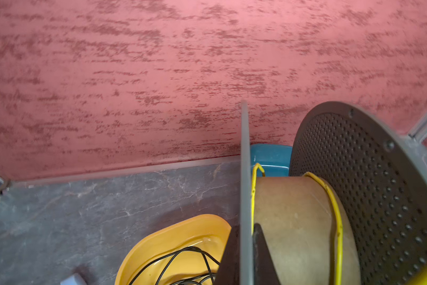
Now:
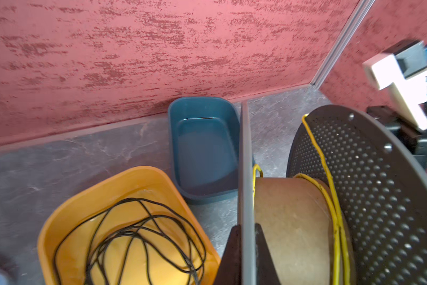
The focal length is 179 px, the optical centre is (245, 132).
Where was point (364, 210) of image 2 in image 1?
moved
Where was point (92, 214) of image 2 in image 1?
[162, 253]
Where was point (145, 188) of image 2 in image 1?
[210, 236]
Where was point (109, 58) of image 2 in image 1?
[200, 107]
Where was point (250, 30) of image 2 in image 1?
[335, 78]
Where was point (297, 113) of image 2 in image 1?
hidden
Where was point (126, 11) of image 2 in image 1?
[220, 69]
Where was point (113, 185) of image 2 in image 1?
[183, 229]
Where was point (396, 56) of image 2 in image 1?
out of view
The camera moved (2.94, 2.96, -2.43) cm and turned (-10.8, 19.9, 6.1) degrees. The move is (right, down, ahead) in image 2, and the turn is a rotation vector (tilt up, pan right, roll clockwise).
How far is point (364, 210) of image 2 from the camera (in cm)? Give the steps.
Same point in image 1: it moved, so can't triangulate
Depth ≈ 9.6 cm
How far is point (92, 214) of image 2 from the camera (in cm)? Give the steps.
Same point in image 1: (162, 253)
Lens distortion: small, but non-square pixels can throw off triangulation
Depth ≈ 28.8 cm
